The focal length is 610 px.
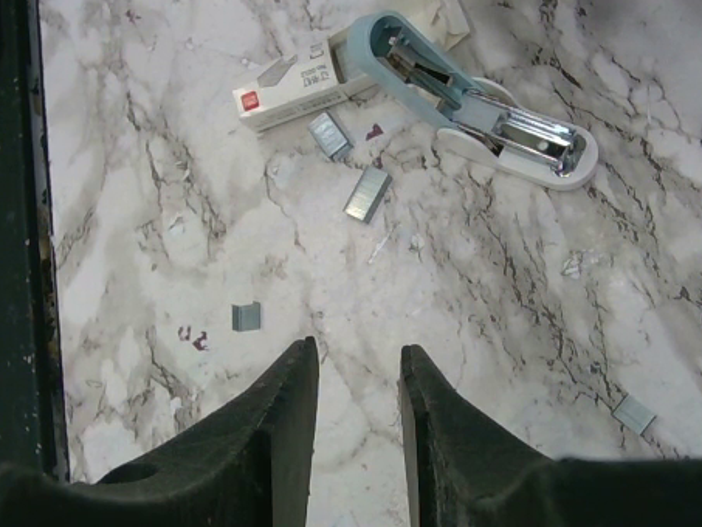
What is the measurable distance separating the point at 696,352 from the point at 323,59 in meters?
0.21

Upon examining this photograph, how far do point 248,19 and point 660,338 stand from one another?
274mm

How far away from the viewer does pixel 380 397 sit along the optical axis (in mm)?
265

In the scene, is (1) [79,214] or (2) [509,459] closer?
(2) [509,459]

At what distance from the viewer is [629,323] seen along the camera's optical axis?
0.23 meters

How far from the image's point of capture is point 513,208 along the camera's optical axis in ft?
0.86

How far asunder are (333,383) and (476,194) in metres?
0.11

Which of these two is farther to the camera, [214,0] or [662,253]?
[214,0]

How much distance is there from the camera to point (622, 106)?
253 millimetres

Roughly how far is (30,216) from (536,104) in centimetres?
30.9

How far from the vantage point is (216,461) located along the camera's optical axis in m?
0.08

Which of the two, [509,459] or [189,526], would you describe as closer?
[189,526]

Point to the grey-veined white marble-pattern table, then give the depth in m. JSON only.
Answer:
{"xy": [685, 307], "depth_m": 0.224}

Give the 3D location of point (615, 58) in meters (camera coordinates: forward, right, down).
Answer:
(0.259, 0.115, -0.089)

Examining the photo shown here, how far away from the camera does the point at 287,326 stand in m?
0.29

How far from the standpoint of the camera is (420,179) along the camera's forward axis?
283mm

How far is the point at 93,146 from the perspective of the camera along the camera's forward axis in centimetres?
37.9

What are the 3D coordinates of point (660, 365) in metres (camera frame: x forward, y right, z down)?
(0.223, 0.118, 0.038)
